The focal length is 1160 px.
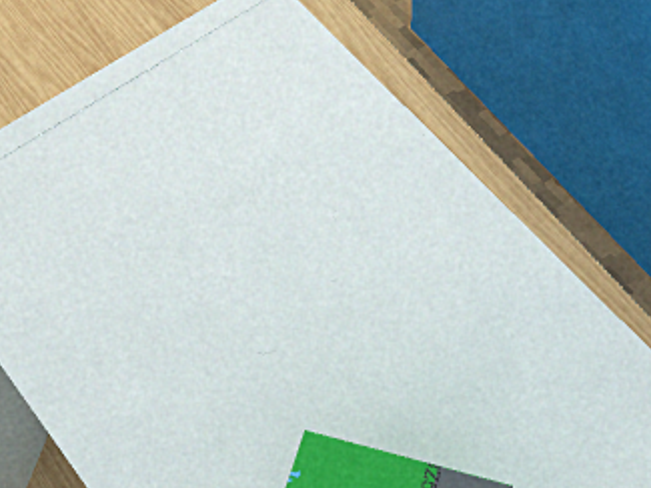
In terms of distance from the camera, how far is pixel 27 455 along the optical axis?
31.64 inches

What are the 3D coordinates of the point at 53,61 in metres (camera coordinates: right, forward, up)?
(-0.232, 1.004, 0.157)

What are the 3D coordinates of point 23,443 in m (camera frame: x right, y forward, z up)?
(-0.204, 0.793, -0.135)

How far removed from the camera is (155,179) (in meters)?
0.574

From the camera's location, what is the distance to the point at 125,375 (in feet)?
1.718

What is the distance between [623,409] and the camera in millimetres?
503

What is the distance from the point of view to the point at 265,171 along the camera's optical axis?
57.4 centimetres

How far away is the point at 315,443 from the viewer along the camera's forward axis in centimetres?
41.1

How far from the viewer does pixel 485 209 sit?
556 mm

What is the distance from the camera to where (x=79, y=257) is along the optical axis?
1.821 feet

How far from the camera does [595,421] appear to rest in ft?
1.642
